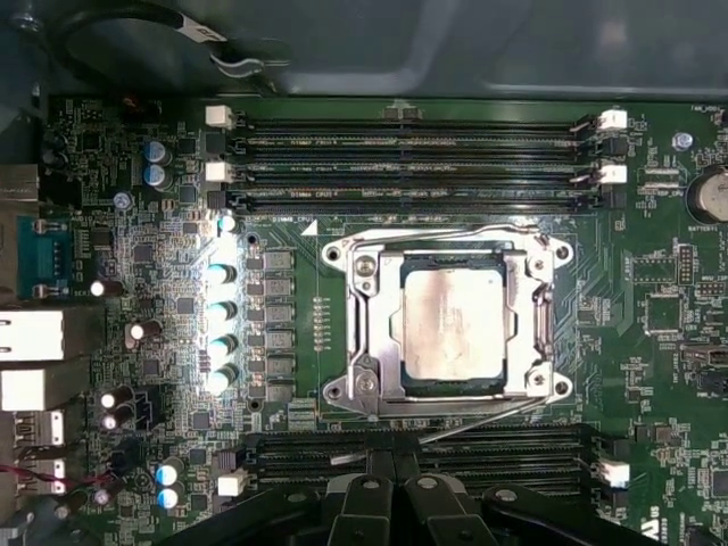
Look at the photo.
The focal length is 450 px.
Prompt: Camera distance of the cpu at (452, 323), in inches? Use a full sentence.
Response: From the lens, the cpu at (452, 323) is about 7.0 inches away.

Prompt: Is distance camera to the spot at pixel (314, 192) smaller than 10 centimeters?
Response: No.

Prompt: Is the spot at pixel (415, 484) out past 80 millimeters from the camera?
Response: Yes.

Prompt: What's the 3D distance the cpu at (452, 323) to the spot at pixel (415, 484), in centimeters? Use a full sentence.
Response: distance from the cpu at (452, 323) to the spot at pixel (415, 484) is roughly 7.7 centimeters

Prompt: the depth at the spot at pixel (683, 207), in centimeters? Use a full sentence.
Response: The spot at pixel (683, 207) appears at a camera distance of 19.1 centimeters.

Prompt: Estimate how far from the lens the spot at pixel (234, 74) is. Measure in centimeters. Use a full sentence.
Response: The camera sees the spot at pixel (234, 74) at a depth of 16.2 centimeters.

